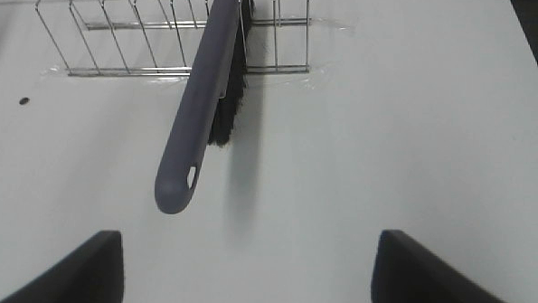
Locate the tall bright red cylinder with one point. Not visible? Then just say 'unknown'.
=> unknown
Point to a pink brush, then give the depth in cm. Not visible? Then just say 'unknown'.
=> unknown
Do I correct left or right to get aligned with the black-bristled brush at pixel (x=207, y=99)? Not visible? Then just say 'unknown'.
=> Left.
